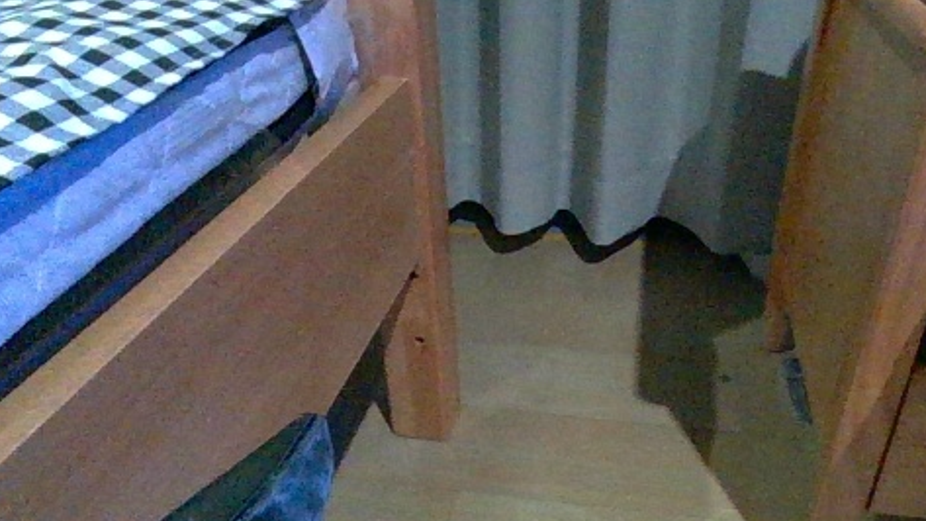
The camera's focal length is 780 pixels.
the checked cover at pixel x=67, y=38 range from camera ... 33.7 centimetres
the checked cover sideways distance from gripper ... left 22.7 centimetres
